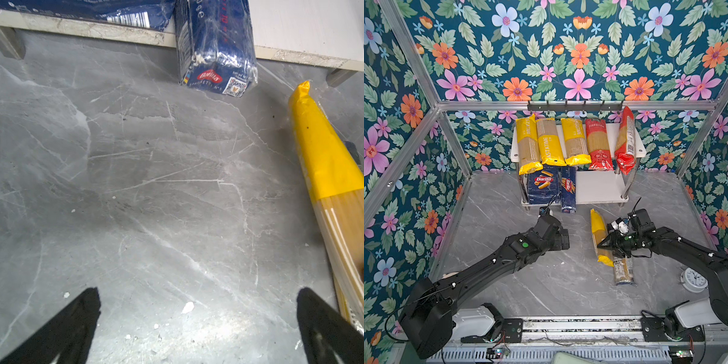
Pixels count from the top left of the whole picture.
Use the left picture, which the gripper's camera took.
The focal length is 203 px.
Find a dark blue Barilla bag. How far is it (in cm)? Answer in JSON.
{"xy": [214, 53], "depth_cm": 16.4}
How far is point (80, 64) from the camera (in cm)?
23.6
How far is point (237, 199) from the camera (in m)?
0.26
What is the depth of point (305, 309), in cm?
8.8
